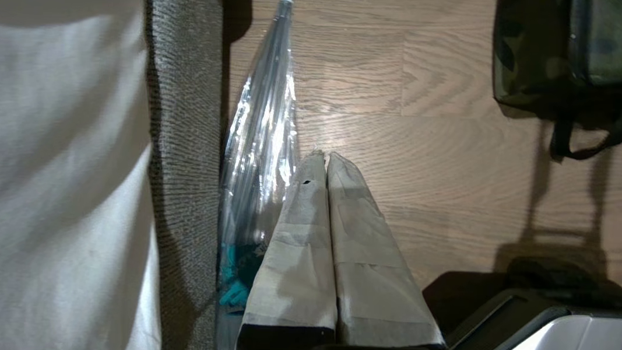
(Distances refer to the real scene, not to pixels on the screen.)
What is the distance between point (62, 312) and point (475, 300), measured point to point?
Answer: ~0.589 metres
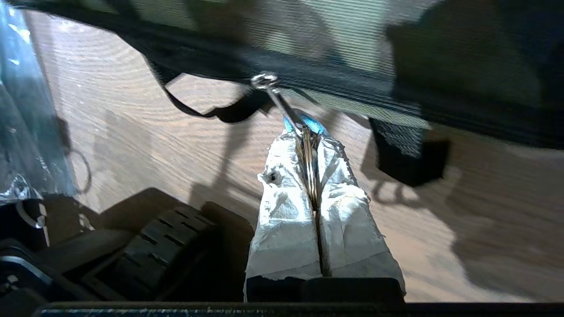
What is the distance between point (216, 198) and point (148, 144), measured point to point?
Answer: ~0.127 metres
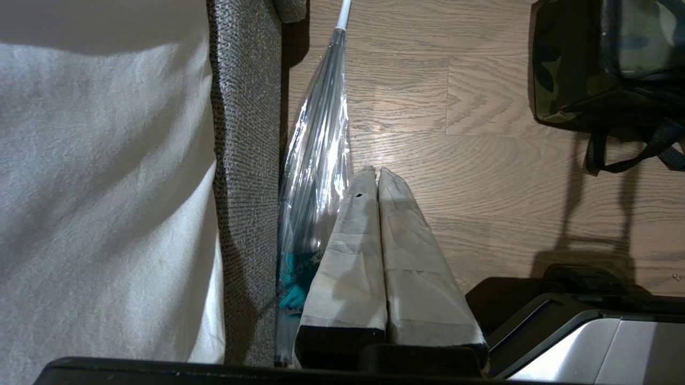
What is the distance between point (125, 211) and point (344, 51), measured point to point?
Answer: ~0.504 metres
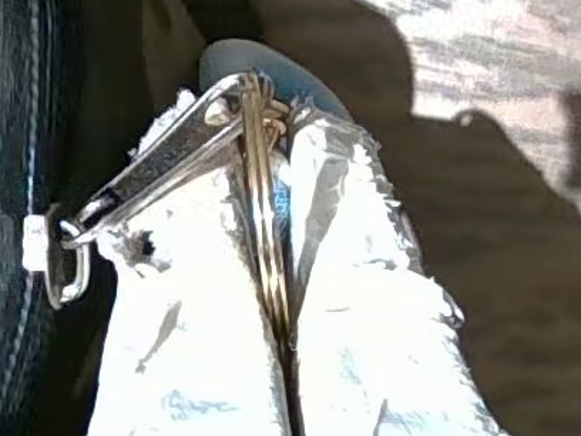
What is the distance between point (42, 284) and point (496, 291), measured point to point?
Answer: ~0.172 metres
